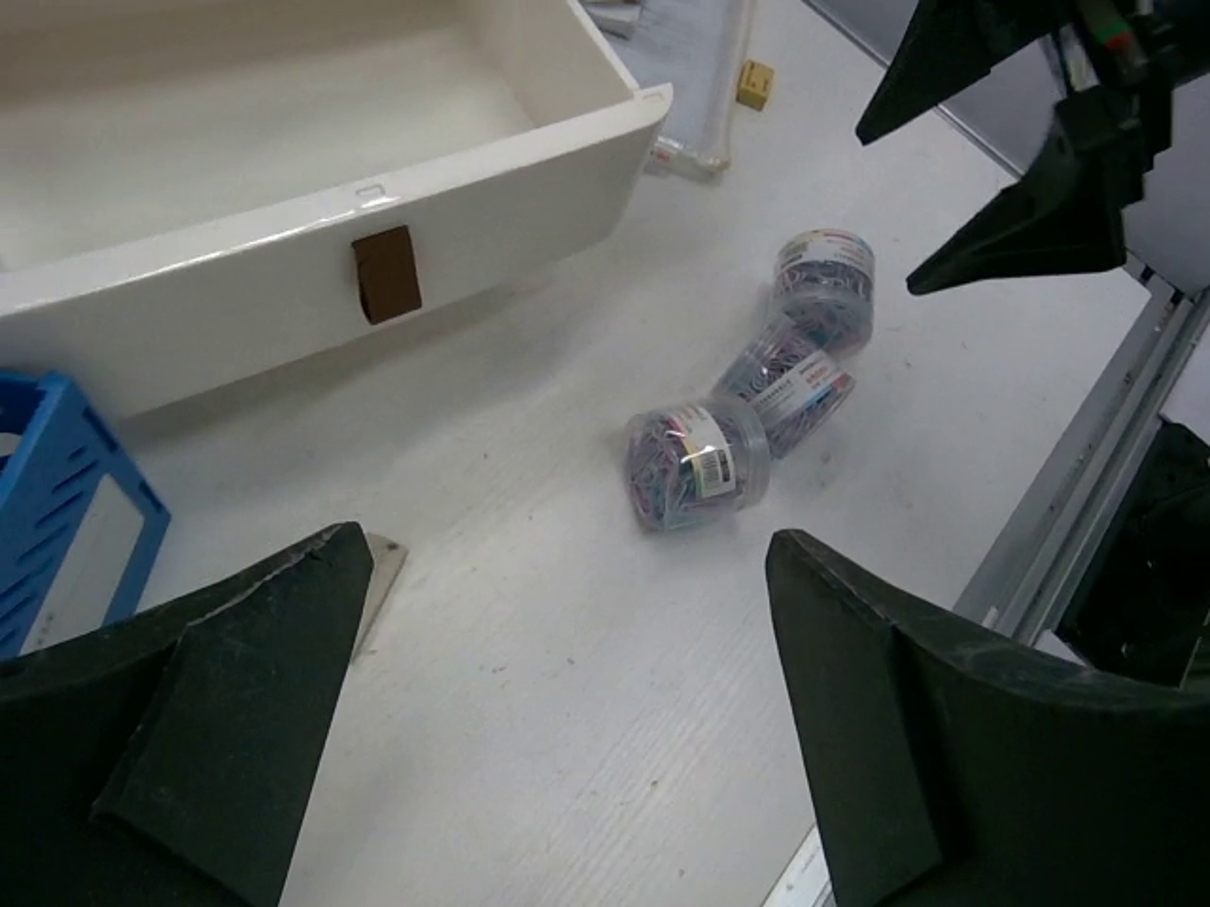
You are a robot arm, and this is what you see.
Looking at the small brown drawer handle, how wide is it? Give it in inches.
around 0.8 inches

